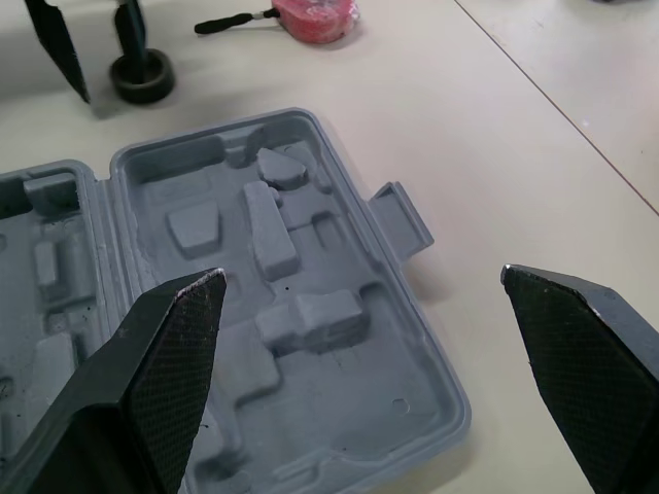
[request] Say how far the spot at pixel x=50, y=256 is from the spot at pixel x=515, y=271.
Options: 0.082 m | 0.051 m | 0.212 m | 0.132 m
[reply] 0.212 m
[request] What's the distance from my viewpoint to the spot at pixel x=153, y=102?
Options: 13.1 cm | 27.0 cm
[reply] 27.0 cm
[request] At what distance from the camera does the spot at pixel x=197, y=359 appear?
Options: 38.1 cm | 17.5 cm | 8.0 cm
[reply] 8.0 cm
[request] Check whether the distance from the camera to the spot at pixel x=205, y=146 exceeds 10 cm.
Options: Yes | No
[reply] Yes
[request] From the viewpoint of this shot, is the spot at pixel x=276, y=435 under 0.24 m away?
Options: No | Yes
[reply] Yes
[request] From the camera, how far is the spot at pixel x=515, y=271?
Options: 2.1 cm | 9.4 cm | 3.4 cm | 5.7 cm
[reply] 9.4 cm
